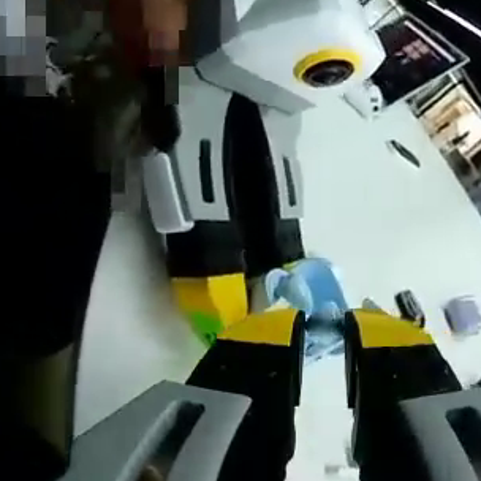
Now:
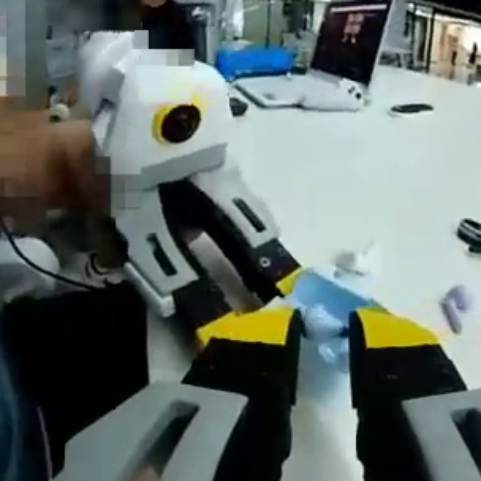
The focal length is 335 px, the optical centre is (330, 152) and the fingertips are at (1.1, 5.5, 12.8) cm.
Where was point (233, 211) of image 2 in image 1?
[280, 169]
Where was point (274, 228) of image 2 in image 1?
[300, 207]
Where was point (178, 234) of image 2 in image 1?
[226, 160]
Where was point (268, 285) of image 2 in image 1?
[275, 260]
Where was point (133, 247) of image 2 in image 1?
[183, 143]
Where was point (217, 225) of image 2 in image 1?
[260, 174]
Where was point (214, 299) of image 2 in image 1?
[234, 254]
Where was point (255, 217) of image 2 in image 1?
[292, 187]
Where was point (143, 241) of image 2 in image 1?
[195, 143]
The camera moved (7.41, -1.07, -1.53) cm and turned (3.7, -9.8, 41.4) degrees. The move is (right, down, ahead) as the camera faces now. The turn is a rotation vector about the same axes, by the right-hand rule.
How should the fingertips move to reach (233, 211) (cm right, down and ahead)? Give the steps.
Same point in image 1: (280, 169)
Lens distortion: small
With the camera's turn undone = (280, 169) rotated by (-3.7, 9.8, -41.4) degrees = (364, 198)
Shift in x = 364 - 233 = 131 px
Pixels from centre = 364 - 330 = 34 px
Depth = (focal length · move right - pixels from centre · move ahead) / shift = (335 · 7.41 - 34 · (-1.53)) / 131 = (2482.35 - (-52.02)) / 131 = 2534.37 / 131 = 19.3 cm
Right of the camera ≈ -5.9 cm
Down from the camera ≈ 3.6 cm
From the fingertips = (right, down, depth) - fingertips = (-5.9, 3.6, 19.3) - (1.1, 5.5, 12.8) = (-7.0, -1.9, 6.5) cm
Between the fingers? no
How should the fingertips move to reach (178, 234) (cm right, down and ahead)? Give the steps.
Same point in image 1: (226, 160)
Lens distortion: too large to triangulate
Depth ≈ 15.8 cm
Right of the camera ≈ -8.0 cm
Down from the camera ≈ 4.3 cm
From the fingertips = (right, down, depth) - fingertips = (-8.0, 4.3, 15.8) - (1.1, 5.5, 12.8) = (-9.1, -1.2, 3.0) cm
Between the fingers? no
